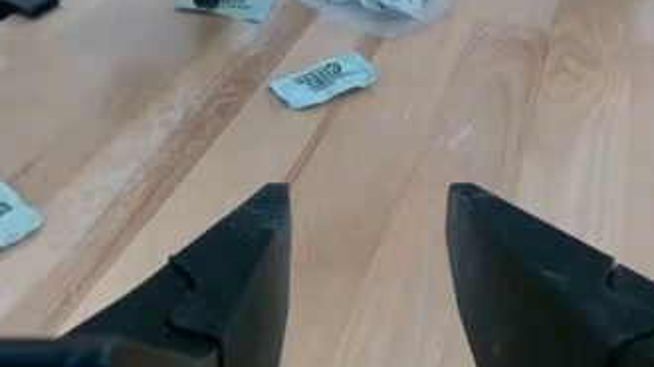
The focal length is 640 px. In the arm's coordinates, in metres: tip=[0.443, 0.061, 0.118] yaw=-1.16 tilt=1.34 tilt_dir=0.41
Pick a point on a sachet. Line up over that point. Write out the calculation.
Sachet: pixel (244, 0)
Where the gripper would land: below the picture
Offset right in the picture ≈ -0.050 m
Offset up in the picture ≈ 0.312 m
Picture right, in the arm's axes = (cos(yaw), sin(yaw)) = (cos(-1.16), sin(-1.16)) = (0.399, -0.917)
Picture up, in the arm's axes = (-sin(yaw), cos(yaw)) = (0.917, 0.399)
Move = offset right × picture right + offset up × picture up = -0.050 × (0.399, -0.917) + 0.312 × (0.917, 0.399) = (0.266, 0.170) m
New position = tip + move = (0.443, 0.061) + (0.266, 0.170) = (0.709, 0.231) m
Length of the move = √(0.266² + 0.170²) = 0.316 m
Lined up before the move (within 0.02 m)? 0.316 ≥ 0.02, so no
